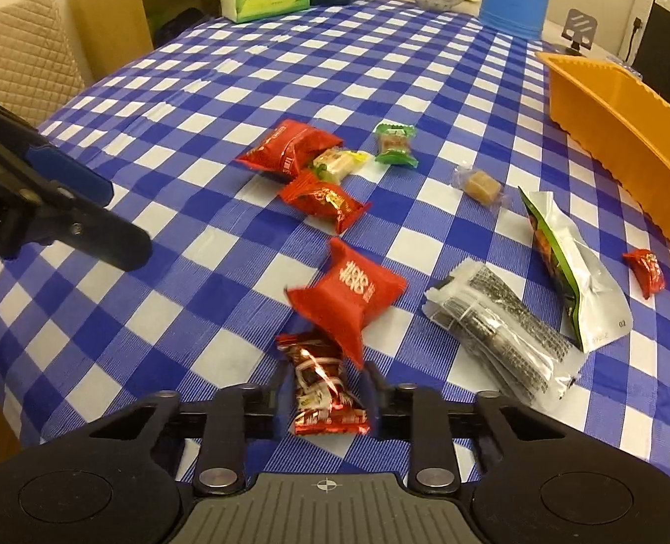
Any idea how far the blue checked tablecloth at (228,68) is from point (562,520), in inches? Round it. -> ~18 inches
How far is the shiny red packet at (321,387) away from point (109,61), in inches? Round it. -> I'd say 48 inches.
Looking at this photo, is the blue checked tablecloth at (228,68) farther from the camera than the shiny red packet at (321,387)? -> yes
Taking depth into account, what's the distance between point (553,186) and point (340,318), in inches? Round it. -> I get 9 inches.
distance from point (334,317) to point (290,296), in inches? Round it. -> About 1 inch.
